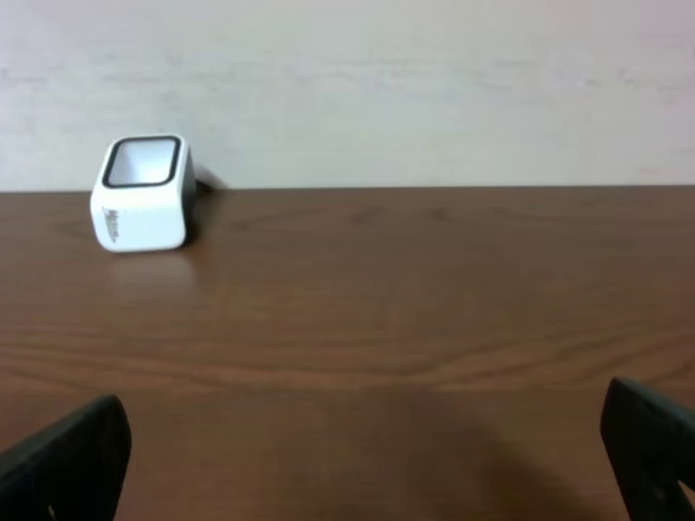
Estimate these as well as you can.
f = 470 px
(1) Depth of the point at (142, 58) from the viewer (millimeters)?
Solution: 544 mm
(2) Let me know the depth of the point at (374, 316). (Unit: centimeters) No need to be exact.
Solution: 39 cm
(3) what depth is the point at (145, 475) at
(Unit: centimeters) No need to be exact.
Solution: 27 cm
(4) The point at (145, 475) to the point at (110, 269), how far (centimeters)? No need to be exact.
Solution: 25 cm
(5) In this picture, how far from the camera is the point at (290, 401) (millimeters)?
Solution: 314 mm
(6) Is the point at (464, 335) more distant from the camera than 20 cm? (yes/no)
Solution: yes
